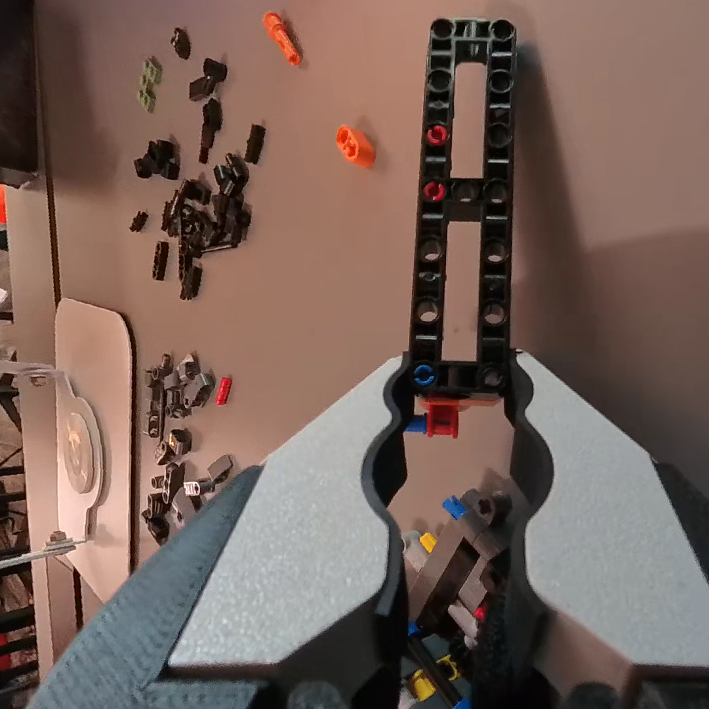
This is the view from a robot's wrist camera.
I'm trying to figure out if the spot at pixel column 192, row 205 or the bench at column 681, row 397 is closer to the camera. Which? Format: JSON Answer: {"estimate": "bench at column 681, row 397"}
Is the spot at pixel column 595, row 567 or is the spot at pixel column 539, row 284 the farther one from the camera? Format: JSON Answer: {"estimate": "spot at pixel column 539, row 284"}
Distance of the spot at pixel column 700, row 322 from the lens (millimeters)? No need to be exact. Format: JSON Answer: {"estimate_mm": 111}
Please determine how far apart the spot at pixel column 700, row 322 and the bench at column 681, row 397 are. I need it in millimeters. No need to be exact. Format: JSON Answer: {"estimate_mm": 18}
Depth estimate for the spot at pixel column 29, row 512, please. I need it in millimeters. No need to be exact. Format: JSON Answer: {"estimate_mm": 630}
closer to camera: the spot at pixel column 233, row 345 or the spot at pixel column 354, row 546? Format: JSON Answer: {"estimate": "spot at pixel column 354, row 546"}
